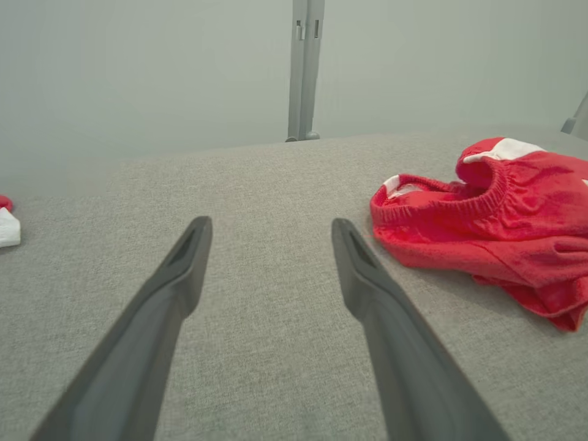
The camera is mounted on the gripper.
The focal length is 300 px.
The spot at pixel [159, 15] is at a depth of twenty-one inches.
In this image, the spot at pixel [182, 144] is behind the spot at pixel [71, 362] by roughly twenty-one inches.
The camera sees the spot at pixel [413, 162] at a depth of sixteen inches.
The straight-line distance between the spot at pixel [159, 15] and the spot at pixel [548, 90] is forty-five inches.
The estimated depth of the spot at pixel [181, 169] from the camera is fourteen inches.
